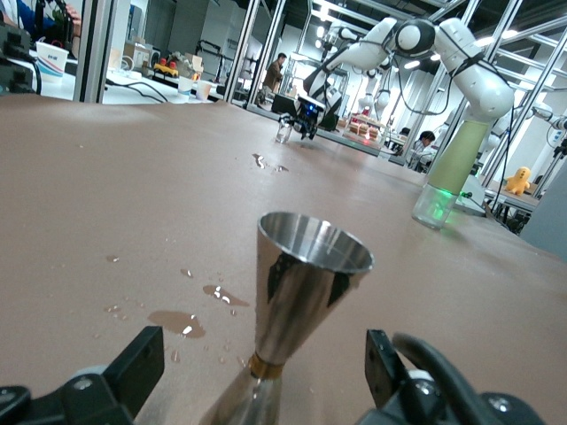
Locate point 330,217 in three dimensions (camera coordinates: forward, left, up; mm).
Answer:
(576, -75, -2)

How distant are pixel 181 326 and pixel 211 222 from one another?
18.2 cm

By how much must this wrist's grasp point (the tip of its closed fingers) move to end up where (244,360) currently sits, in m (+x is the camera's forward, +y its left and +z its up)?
(0.060, 0.017, -0.033)

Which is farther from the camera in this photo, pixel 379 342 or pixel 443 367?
pixel 379 342

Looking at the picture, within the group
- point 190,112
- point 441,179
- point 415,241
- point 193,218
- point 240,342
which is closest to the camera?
point 240,342

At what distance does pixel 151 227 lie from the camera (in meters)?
0.346

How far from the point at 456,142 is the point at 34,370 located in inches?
29.90

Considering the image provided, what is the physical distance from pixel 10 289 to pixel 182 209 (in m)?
0.209

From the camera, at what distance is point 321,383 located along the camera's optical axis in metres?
0.228

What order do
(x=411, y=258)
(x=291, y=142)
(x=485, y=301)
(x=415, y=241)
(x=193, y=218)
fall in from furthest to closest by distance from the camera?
(x=291, y=142) → (x=415, y=241) → (x=411, y=258) → (x=485, y=301) → (x=193, y=218)

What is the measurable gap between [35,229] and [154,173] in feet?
0.737

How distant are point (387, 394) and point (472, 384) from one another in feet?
0.712

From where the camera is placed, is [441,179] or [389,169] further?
[389,169]

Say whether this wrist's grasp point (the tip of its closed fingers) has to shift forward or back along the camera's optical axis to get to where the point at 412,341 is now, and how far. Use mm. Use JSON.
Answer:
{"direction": "back", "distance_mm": 48}

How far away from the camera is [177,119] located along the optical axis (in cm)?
93.0

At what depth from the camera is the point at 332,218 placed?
0.578 metres

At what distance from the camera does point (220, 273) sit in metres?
0.310

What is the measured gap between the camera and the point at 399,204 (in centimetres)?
86.8

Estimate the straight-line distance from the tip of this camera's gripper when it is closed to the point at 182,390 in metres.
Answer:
0.064

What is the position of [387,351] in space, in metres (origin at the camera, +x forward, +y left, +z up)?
(0.128, -0.038, -0.050)

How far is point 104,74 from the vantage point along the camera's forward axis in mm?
691

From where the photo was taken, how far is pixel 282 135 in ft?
4.003

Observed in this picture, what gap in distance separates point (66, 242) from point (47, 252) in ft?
0.068

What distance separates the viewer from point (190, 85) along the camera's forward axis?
153.9 centimetres

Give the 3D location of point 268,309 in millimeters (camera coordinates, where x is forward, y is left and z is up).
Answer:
(130, 7, -35)

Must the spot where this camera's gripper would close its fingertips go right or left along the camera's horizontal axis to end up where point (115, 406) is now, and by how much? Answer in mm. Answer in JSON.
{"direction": "left", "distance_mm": 34}

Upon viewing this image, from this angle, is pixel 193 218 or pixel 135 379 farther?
pixel 193 218
